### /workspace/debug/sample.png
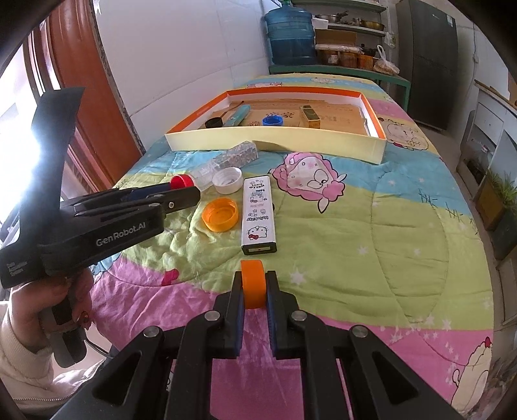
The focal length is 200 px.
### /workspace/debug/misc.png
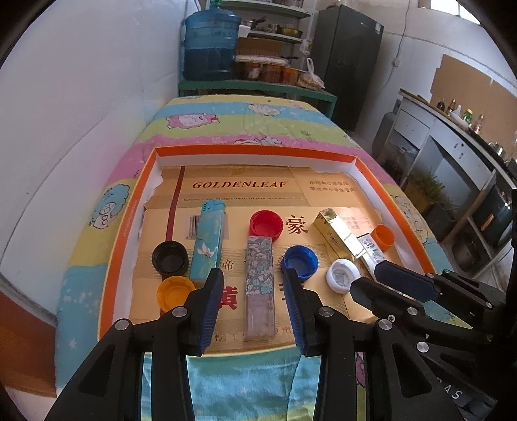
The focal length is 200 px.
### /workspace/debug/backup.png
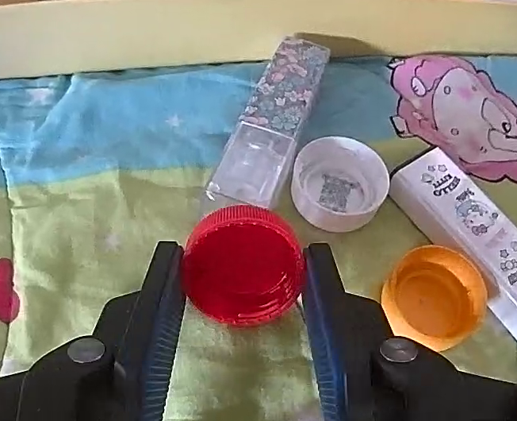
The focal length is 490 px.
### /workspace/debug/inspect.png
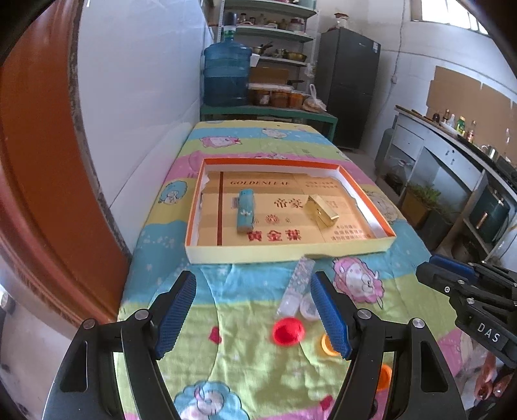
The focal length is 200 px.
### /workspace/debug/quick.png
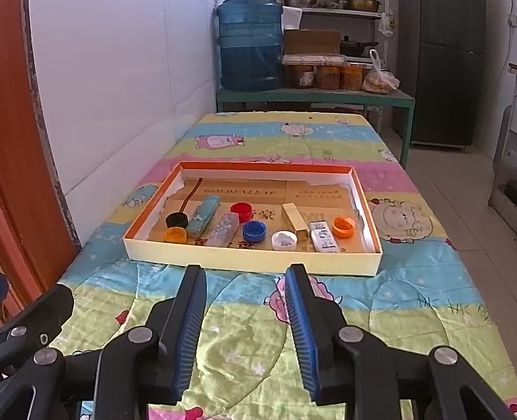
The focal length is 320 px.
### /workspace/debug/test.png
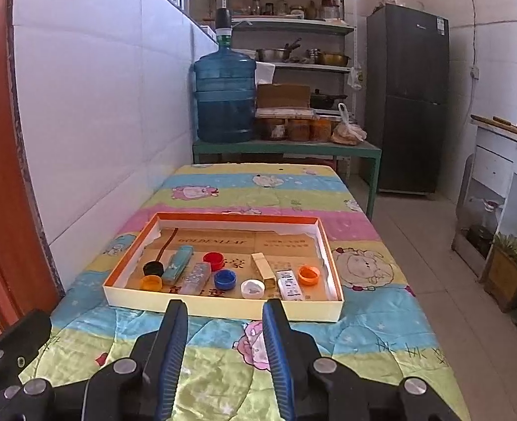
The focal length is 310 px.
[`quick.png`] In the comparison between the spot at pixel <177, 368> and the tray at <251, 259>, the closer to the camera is the spot at pixel <177, 368>.
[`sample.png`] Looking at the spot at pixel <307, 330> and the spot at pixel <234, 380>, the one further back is the spot at pixel <234, 380>.
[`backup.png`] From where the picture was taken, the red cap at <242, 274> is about 4.9in away.
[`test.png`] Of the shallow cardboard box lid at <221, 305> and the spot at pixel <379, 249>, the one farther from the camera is the spot at pixel <379, 249>.
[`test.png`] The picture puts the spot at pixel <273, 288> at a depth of 15.9in.
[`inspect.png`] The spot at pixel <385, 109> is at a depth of 65.5in.
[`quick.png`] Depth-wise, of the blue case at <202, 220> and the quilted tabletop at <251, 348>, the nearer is the quilted tabletop.
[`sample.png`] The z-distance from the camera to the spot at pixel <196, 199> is 7.0in.
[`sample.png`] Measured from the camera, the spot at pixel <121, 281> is 5.7in away.
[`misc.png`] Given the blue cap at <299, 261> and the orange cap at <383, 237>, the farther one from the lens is the orange cap.
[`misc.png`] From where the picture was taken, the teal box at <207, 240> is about 6.4in away.
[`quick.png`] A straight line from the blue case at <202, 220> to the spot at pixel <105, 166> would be 7.3in long.
